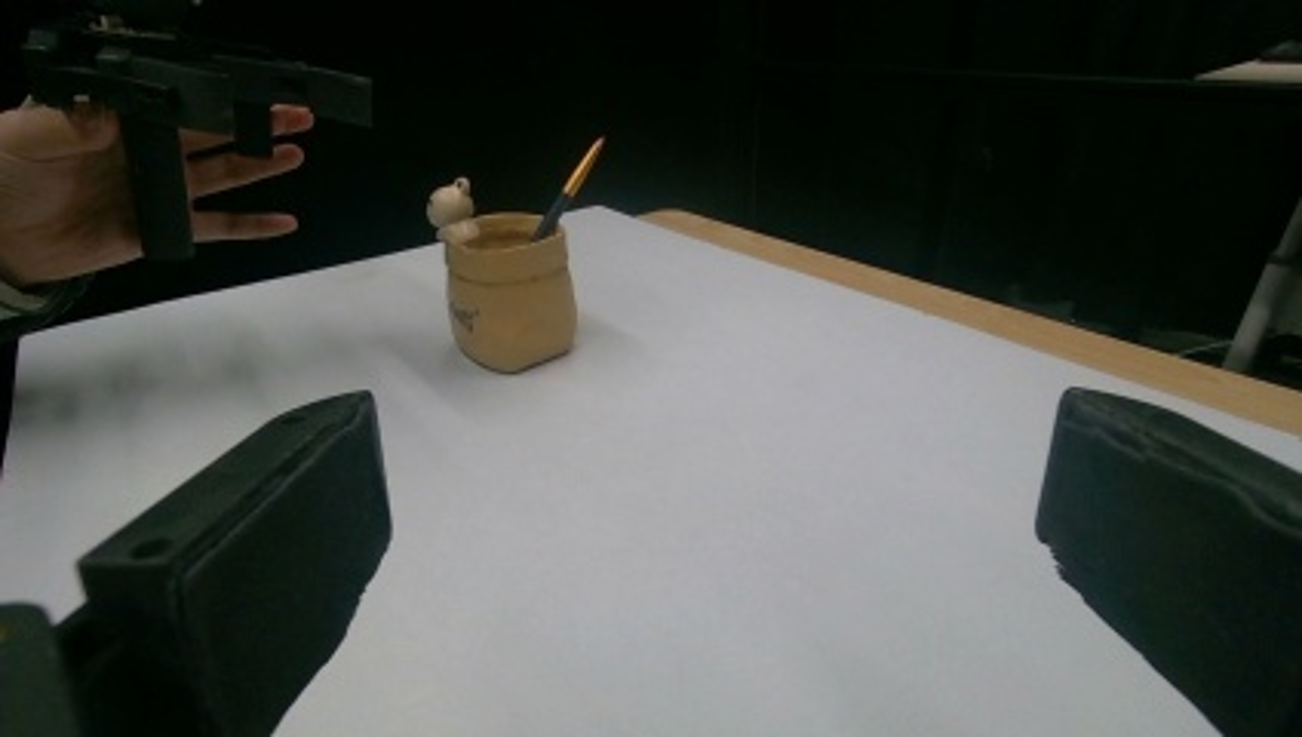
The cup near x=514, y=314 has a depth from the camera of 0.39 metres.
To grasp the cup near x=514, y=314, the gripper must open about 0.07 metres.
